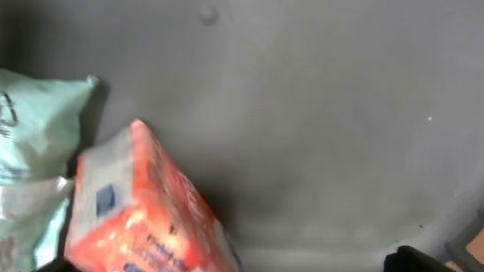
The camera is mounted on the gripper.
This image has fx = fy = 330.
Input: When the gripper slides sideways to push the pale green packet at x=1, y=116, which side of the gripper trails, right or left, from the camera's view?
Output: right
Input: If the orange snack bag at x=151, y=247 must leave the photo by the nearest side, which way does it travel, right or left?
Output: left
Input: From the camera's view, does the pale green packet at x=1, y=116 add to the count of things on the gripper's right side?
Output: no
